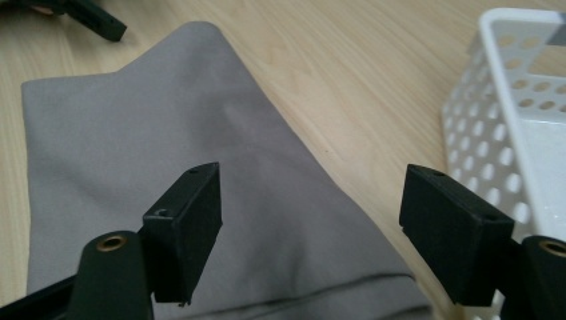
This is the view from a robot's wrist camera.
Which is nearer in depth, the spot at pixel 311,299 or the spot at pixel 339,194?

the spot at pixel 311,299

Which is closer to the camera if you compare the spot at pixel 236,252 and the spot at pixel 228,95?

the spot at pixel 236,252

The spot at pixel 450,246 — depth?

0.08 meters

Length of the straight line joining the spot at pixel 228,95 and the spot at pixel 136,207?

0.09 meters

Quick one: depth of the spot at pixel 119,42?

0.27 meters

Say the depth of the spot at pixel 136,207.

0.15 meters

